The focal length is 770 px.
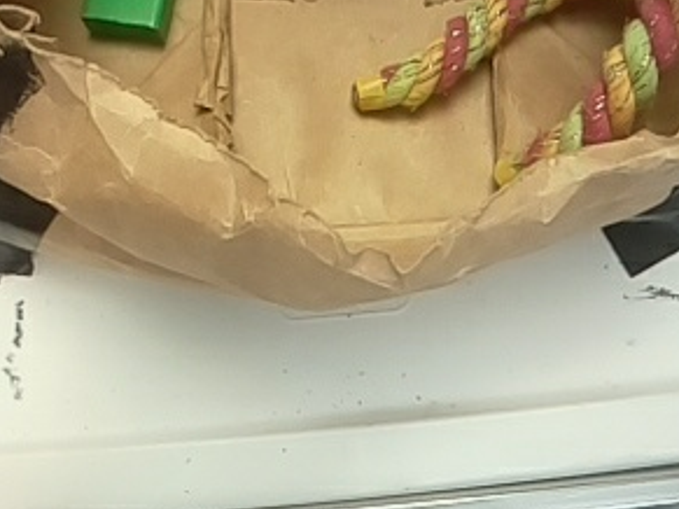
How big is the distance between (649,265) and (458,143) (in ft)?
0.273

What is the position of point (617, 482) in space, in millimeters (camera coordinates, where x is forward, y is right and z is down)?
(274, 99, 80)

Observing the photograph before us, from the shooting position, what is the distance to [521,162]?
10.98 inches

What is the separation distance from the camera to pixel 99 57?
0.285m

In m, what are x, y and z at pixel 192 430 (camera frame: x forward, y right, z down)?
(0.272, -0.053, 0.063)

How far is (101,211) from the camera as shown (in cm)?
17.5

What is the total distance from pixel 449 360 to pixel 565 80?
0.113 m

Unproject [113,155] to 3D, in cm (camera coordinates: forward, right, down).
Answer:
(16.3, -4.8, -2.1)

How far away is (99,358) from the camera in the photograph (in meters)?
0.274

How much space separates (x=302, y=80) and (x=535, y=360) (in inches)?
5.28

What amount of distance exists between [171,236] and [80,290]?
4.77 inches

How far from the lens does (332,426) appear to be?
0.276m

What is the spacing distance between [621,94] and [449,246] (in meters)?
0.114

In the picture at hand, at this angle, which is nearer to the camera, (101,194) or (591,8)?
(101,194)

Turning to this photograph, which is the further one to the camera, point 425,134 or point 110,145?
point 425,134

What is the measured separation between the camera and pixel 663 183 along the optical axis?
172 mm

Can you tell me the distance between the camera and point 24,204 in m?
0.220

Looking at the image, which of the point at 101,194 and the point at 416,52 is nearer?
the point at 101,194

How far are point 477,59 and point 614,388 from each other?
128 millimetres

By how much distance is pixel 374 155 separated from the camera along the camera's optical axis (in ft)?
0.950

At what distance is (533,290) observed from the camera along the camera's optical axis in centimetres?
28.7
